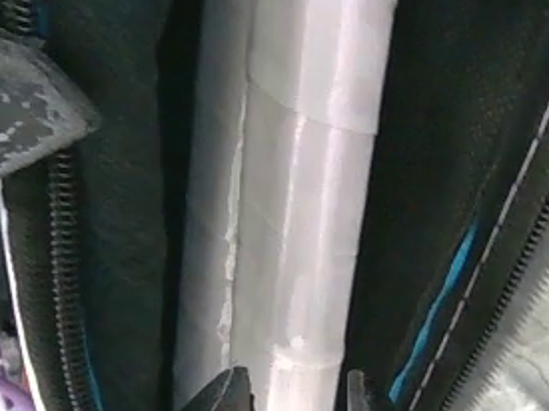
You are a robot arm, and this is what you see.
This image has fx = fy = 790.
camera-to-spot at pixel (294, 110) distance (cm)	13.4
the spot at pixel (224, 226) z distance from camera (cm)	15.8
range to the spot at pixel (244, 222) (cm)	15.4
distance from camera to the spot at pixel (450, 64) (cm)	14.8
